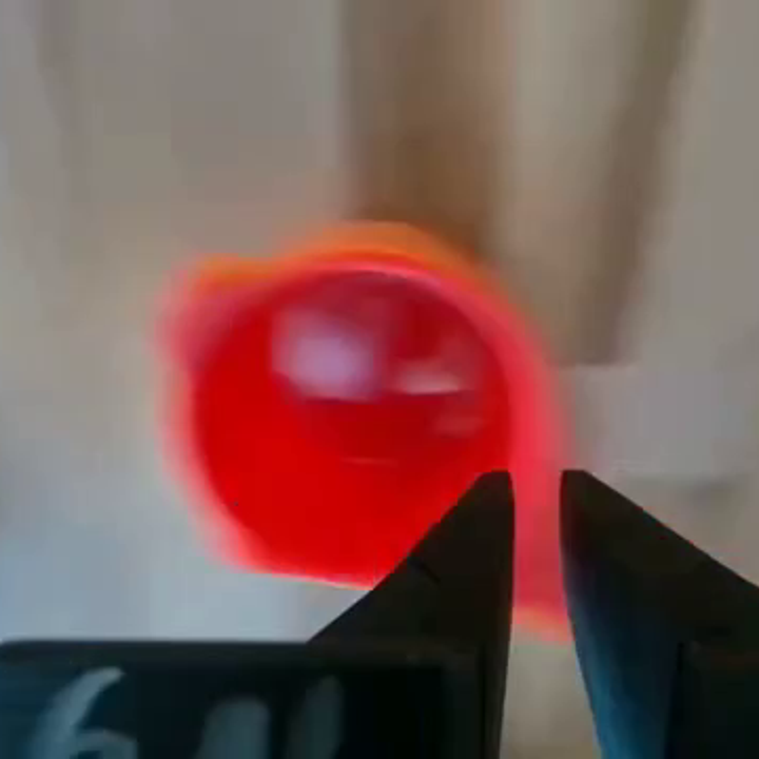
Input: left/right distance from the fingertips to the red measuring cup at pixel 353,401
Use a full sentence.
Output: Taken left-right from the claw, the red measuring cup at pixel 353,401 is located 4.5 cm to the left.
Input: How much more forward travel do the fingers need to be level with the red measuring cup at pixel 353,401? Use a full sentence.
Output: Counting only the direction the gripper points, the red measuring cup at pixel 353,401 is ahead of the jaw tips by 7.7 cm.
